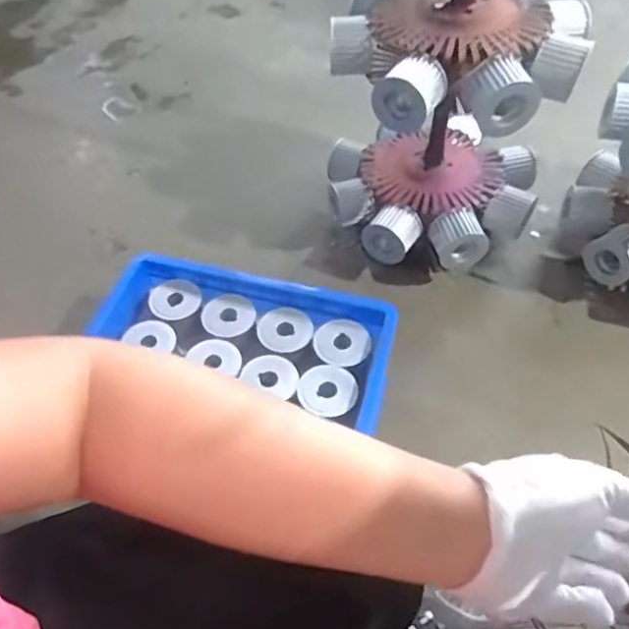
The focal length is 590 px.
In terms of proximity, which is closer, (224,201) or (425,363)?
(425,363)

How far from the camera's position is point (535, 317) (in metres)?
0.988

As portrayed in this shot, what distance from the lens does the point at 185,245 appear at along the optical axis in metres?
1.232

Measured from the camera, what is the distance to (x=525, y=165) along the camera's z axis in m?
1.038

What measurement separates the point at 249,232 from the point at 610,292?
66.3 cm

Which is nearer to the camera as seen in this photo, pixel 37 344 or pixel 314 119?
pixel 37 344

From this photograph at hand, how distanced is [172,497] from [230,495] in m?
0.030

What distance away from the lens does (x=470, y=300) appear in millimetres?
1020

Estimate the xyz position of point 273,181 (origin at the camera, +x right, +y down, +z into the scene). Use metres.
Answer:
(-0.090, -0.283, 1.281)

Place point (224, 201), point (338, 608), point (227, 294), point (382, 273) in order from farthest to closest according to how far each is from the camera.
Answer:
point (224, 201) > point (382, 273) > point (227, 294) > point (338, 608)

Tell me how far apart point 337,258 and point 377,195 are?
0.491 feet

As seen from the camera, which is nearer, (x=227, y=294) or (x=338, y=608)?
(x=338, y=608)

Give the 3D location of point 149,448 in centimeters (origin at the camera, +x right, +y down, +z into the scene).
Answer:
(-7.8, 6.4, 26.9)

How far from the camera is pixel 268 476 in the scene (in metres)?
0.267

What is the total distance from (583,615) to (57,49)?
1690mm

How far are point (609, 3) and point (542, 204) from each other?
2.354 feet

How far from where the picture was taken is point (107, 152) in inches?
49.25

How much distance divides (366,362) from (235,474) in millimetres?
529

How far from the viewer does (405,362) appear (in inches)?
37.52

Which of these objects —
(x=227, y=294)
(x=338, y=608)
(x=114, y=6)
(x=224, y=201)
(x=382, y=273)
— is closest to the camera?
(x=338, y=608)

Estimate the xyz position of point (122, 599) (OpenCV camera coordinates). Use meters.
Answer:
(-0.112, 0.167, 0.325)

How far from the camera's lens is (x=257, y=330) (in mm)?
824

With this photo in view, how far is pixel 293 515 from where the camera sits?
0.888 ft
